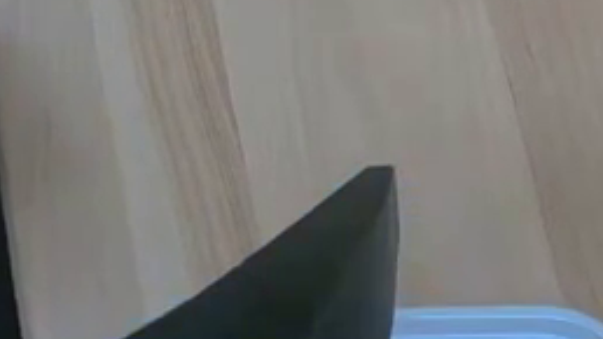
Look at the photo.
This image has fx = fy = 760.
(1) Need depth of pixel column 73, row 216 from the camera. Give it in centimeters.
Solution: About 29.4 centimeters.
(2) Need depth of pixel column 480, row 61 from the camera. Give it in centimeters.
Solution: About 24.2 centimeters.
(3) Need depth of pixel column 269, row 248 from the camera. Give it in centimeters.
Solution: About 8.2 centimeters.
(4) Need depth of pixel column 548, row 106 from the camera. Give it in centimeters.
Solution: About 23.4 centimeters.
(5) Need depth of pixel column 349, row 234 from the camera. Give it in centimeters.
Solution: About 8.3 centimeters.
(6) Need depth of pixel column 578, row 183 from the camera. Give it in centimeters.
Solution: About 23.1 centimeters.
